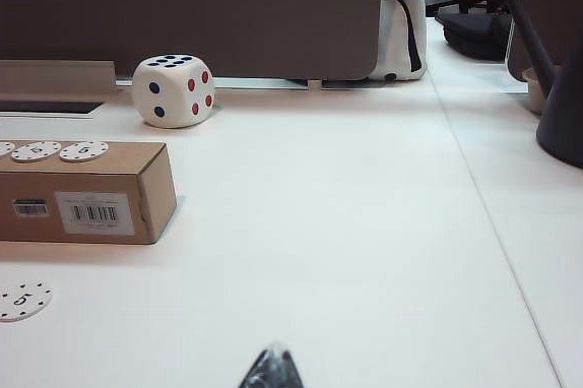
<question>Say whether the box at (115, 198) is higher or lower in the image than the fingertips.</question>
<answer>Higher.</answer>
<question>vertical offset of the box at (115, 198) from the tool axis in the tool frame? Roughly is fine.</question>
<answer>5 inches down.</answer>
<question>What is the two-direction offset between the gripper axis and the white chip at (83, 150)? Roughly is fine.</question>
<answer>8 inches to the left, 4 inches down.</answer>
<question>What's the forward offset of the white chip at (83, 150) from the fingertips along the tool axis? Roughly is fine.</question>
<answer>11 inches.</answer>
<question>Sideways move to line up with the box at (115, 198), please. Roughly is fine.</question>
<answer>6 inches to the left.</answer>
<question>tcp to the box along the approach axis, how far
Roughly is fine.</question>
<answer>10 inches.</answer>
